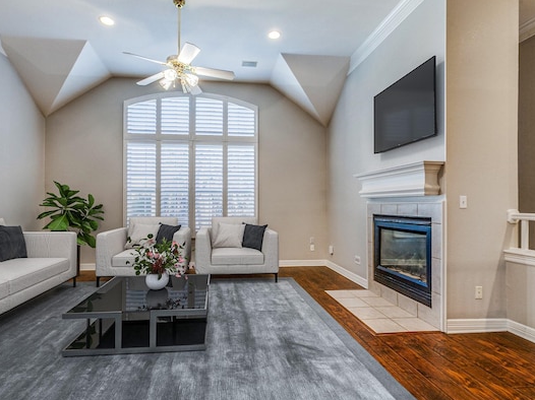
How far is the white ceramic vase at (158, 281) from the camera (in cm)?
278.9
